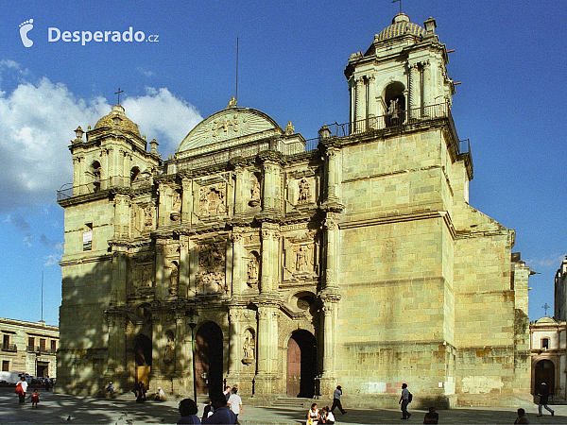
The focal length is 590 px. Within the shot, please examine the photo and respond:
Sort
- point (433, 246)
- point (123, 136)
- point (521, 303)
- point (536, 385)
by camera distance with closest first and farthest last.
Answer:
1. point (433, 246)
2. point (521, 303)
3. point (123, 136)
4. point (536, 385)

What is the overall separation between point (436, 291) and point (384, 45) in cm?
1185

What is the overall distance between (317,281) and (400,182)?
5.56 meters

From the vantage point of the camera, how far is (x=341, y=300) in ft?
80.7

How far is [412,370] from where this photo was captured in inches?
881

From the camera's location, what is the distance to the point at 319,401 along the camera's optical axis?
22.7 metres

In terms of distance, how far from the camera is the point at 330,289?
2434 cm

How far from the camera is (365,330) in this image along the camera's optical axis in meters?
23.8

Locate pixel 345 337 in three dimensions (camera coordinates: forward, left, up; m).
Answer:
(24.14, -2.55, -5.16)

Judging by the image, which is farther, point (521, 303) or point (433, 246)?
point (521, 303)

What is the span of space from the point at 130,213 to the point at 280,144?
10088 mm

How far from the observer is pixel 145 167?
36.3 m

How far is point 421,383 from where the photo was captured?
22.1 m

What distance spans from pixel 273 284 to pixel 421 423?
34.4 feet

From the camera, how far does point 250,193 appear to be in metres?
28.3

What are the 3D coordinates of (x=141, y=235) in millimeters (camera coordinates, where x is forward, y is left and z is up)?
(32156, 7807, -1271)

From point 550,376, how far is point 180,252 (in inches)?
1655

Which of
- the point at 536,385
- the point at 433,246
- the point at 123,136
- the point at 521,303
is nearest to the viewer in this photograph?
the point at 433,246

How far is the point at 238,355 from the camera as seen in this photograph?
2619 cm

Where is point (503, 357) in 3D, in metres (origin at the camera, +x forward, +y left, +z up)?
(24.11, -9.04, -5.97)

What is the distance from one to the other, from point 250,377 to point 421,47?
53.6 ft

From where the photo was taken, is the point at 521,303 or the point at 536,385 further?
the point at 536,385

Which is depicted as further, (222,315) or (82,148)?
(82,148)
